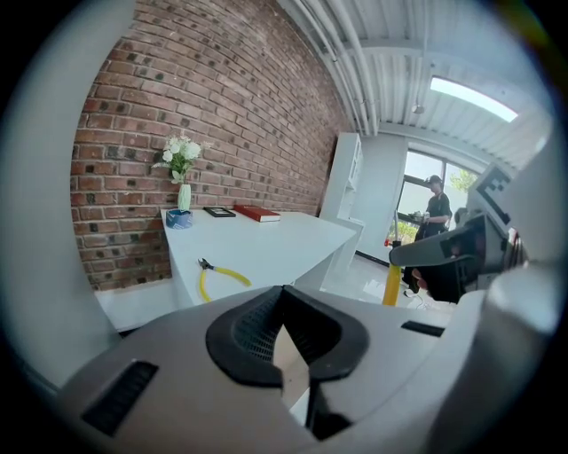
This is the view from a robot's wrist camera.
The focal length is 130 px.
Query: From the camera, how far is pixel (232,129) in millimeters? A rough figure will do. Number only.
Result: 610
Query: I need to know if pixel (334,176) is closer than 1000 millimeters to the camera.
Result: no
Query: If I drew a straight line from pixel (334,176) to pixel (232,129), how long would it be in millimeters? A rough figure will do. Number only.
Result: 1397
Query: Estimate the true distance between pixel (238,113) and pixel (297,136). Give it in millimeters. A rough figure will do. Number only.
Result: 591
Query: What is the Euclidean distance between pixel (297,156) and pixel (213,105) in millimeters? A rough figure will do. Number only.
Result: 792
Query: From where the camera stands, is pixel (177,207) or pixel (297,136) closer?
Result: pixel (177,207)
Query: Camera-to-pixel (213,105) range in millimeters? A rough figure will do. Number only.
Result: 483
